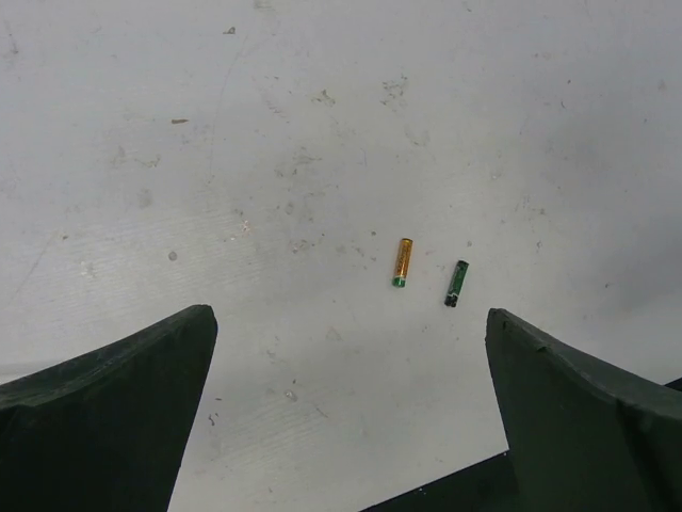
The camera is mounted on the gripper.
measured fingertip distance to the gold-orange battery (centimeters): 26.2
